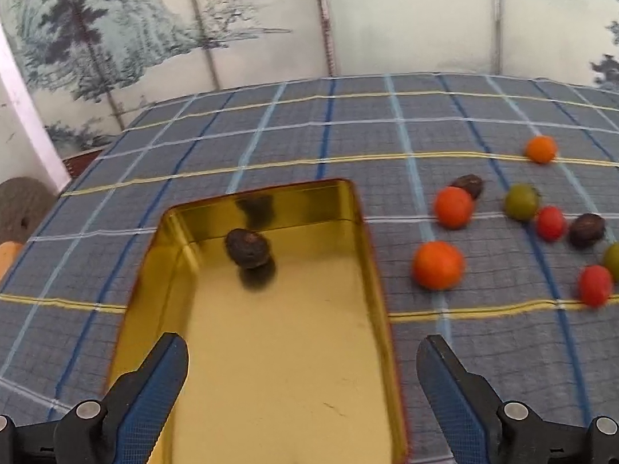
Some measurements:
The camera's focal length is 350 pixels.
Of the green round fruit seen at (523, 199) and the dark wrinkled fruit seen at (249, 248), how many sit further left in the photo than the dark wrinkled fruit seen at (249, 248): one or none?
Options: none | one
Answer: none
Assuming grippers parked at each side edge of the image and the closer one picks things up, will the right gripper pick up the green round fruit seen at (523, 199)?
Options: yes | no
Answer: yes
